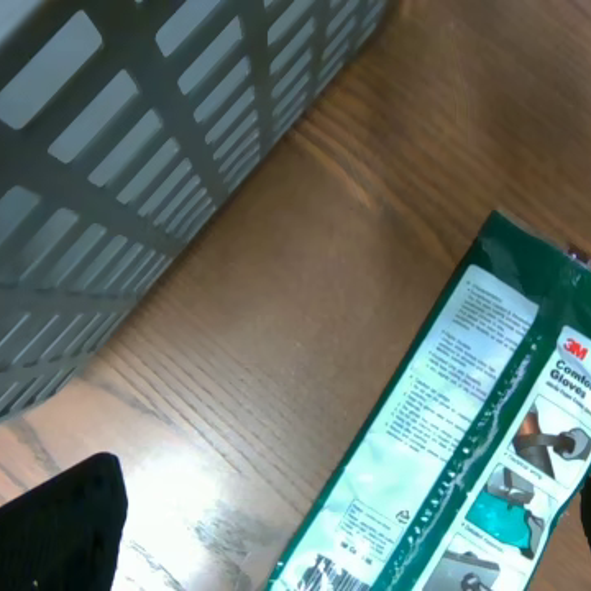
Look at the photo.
Prompt: What's the lateral misalignment of the packet @ column 519, row 376 relative to the jaws? (Unit: mm)
Response: right 104 millimetres

